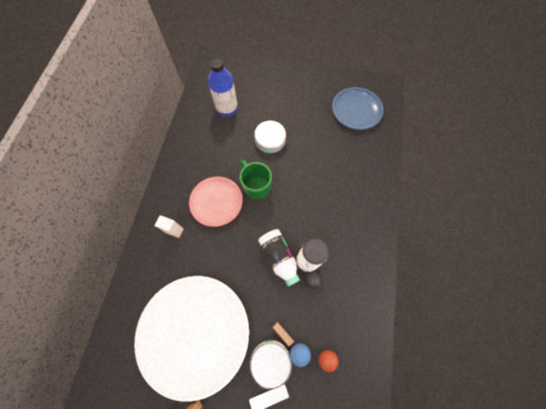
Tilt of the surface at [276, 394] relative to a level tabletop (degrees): 1
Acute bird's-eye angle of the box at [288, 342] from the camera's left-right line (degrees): 47
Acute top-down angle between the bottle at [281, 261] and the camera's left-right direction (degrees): 63
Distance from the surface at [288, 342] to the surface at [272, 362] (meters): 0.05
